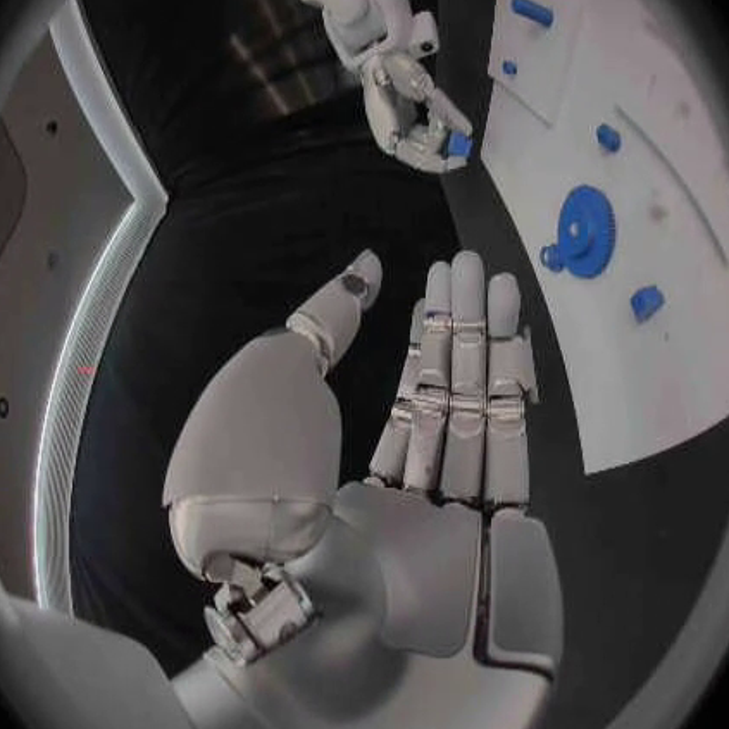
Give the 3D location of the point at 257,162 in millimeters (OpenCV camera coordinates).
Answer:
(-732, -1108, 1291)

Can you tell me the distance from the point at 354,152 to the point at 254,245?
0.83 meters

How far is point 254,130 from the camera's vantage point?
3.716 feet

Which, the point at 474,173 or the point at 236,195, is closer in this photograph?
the point at 474,173

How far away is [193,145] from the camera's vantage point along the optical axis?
1.05 metres

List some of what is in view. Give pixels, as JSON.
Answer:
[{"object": "gear", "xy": [585, 231]}]

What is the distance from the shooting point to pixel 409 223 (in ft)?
3.25

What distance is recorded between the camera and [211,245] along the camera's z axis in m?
1.01

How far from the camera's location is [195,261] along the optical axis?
38.33 inches

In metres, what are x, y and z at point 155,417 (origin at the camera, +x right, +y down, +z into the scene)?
(-0.781, 0.173, 0.671)

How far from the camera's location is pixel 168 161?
1.05 metres

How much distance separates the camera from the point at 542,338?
0.22 metres

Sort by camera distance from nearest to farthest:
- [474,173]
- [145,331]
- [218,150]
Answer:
[474,173] → [145,331] → [218,150]

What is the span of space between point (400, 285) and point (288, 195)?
792 mm

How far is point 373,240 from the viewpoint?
95.4 cm

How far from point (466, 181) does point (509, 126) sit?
211mm

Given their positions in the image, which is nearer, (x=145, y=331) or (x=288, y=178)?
(x=145, y=331)

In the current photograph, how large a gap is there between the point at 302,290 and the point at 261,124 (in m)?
1.11
